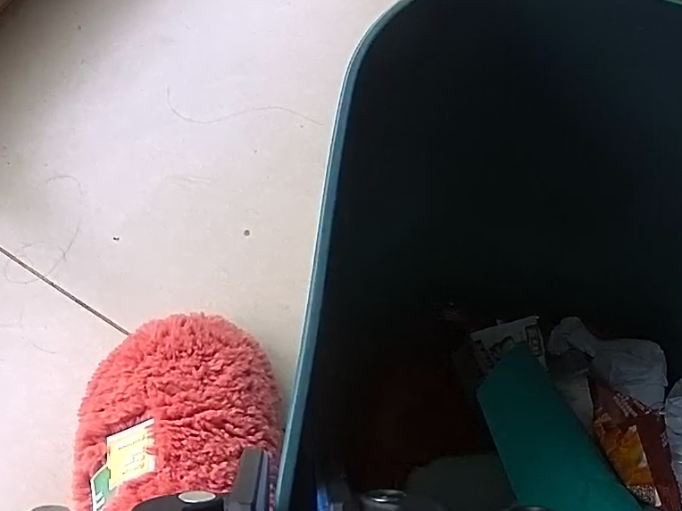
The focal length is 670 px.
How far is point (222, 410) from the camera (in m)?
0.349
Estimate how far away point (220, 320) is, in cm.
39.6
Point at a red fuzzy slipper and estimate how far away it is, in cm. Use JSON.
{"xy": [170, 412], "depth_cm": 34.9}
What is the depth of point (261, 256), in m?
0.450
